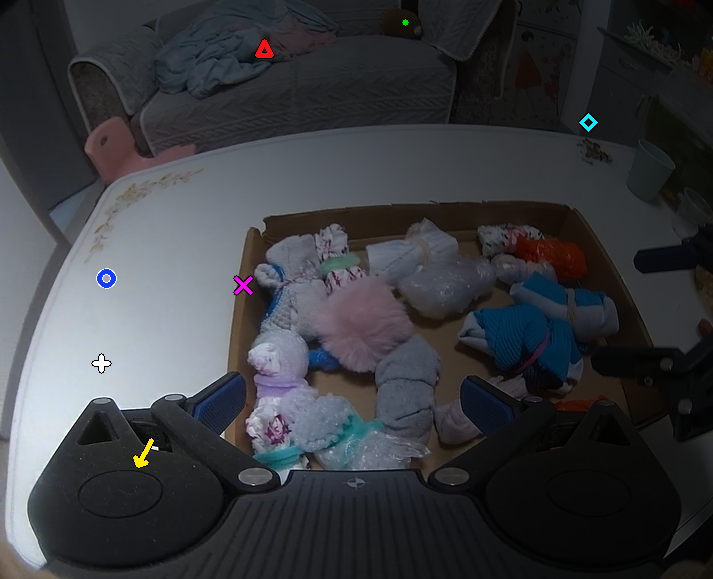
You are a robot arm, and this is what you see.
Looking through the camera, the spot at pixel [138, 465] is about 2 in away.
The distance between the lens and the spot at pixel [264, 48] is 32 in.
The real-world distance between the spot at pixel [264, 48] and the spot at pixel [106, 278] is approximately 36 in.
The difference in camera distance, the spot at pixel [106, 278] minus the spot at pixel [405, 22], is -25 in.
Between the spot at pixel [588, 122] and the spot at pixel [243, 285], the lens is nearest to the spot at pixel [243, 285].
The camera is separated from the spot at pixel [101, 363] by 9 in.
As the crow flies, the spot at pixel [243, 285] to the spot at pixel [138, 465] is 8 in.
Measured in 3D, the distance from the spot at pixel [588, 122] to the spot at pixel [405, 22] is 34 in.
